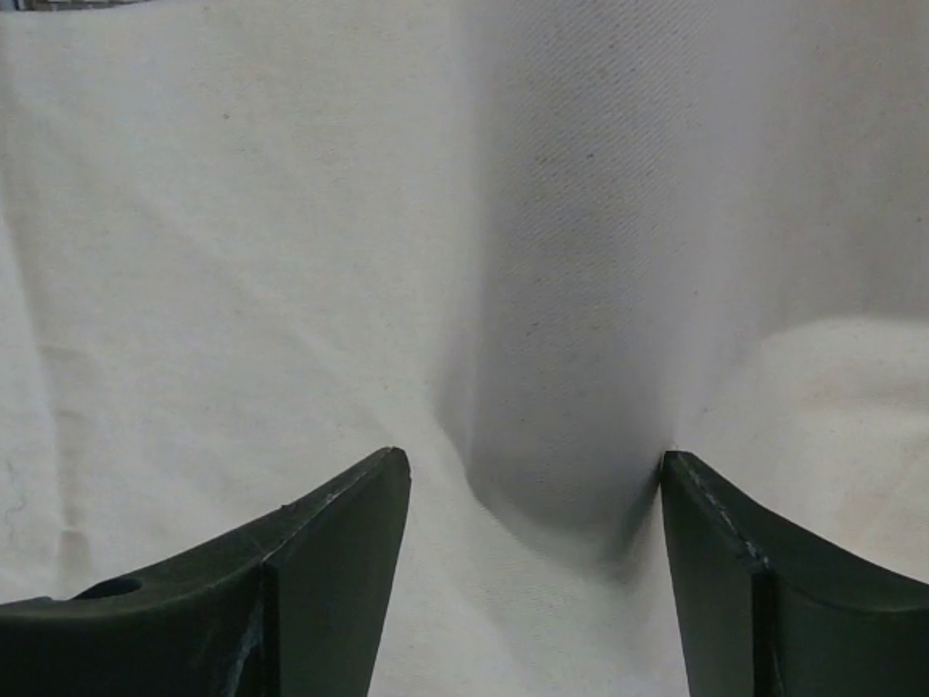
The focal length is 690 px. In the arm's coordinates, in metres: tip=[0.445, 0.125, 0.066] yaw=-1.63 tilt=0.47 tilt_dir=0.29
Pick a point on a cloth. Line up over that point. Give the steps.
Cloth: at (350, 231)
Where the gripper would land: (567, 387)
Error right in the picture ≈ -0.063 m
Error up in the picture ≈ 0.037 m
Picture right, in the arm's axes = (cos(yaw), sin(yaw)) = (cos(-1.63), sin(-1.63)) = (-0.059, -0.998)
Picture up, in the arm's axes = (-sin(yaw), cos(yaw)) = (0.998, -0.059)
Move = error right × picture right + error up × picture up = -0.063 × (-0.059, -0.998) + 0.037 × (0.998, -0.059) = (0.041, 0.061) m
New position = tip + move = (0.445, 0.125) + (0.041, 0.061) = (0.486, 0.186) m
Length of the move = √(0.041² + 0.061²) = 0.073 m
Lined up already (within 0.02 m)? 0.073 ≥ 0.02, so no
